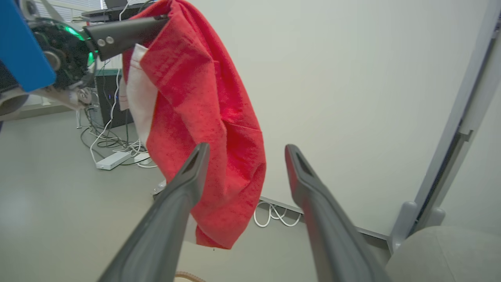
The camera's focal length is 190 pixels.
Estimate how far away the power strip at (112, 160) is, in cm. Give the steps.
Real size ≈ 19.1 cm
Opposite edges: (99, 168), (128, 152)
Size in the image = √((128 - 99)² + (168 - 152)²) = 33 px
Distance from the camera = focal length × real size / size in the image = 190 × 19.1 / 33 = 110.0 cm
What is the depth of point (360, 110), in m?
0.594
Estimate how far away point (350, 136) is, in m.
0.630
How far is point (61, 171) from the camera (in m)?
1.055
